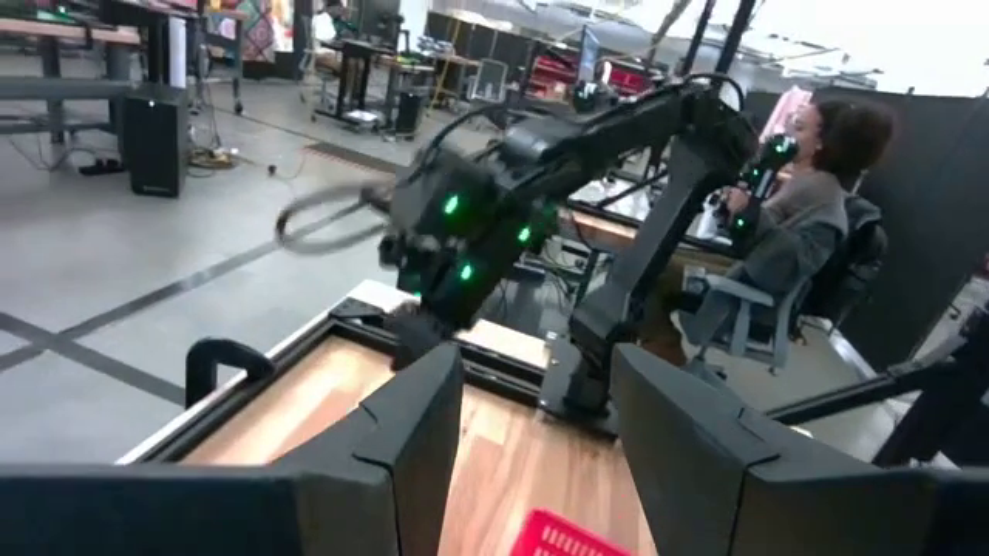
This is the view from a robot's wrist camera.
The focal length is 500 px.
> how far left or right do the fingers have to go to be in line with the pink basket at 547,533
Right by 1.3 in
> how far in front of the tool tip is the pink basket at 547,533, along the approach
Approximately 9.7 in
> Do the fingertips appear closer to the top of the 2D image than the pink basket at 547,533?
Yes
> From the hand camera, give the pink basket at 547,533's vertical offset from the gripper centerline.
Down by 12.1 in
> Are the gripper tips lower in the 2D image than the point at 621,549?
No
